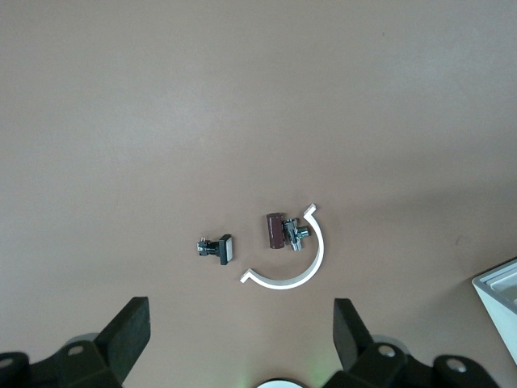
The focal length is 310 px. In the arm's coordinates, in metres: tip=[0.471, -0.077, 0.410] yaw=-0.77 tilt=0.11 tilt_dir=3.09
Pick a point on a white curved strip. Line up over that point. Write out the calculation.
White curved strip: pixel (289, 283)
Spot straight below the gripper: (274, 194)
Offset right in the image ≈ 0.027 m
Offset up in the image ≈ -0.167 m
Image right, in the arm's axes = (cos(yaw), sin(yaw)) = (cos(-0.77), sin(-0.77)) = (0.718, -0.696)
Image up, in the arm's axes = (-sin(yaw), cos(yaw)) = (0.696, 0.718)
Move = offset right * image right + offset up * image up = 0.027 * (0.718, -0.696) + (-0.167) * (0.696, 0.718) = (-0.097, -0.139) m
Target = tip + move = (0.471, -0.077) + (-0.097, -0.139) = (0.374, -0.216) m
Distance to move = sqrt((-0.097)^2 + (-0.139)^2) = 0.169 m
Lined up to begin with (within 0.02 m)? 0.169 >= 0.02, so no
